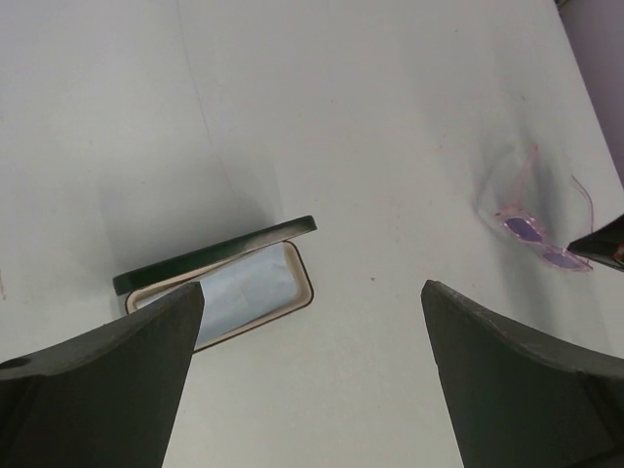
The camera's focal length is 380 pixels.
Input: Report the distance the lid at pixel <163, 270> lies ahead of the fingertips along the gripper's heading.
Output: Approximately 6.9 centimetres
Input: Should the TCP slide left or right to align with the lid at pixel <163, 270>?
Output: Left
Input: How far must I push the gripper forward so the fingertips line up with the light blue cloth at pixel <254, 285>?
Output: Approximately 11.7 centimetres
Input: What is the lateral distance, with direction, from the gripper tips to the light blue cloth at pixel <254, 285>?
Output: Left: 5.6 centimetres
